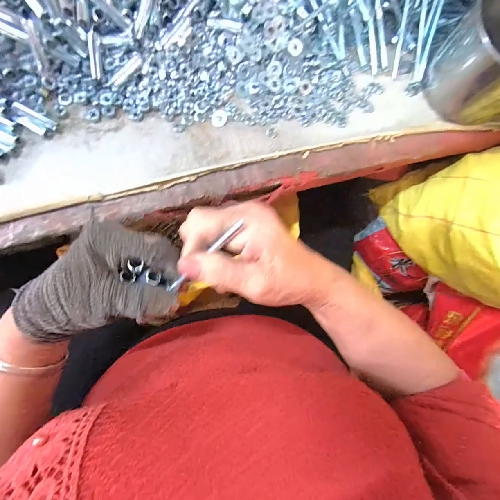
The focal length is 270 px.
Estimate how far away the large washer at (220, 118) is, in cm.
33.5
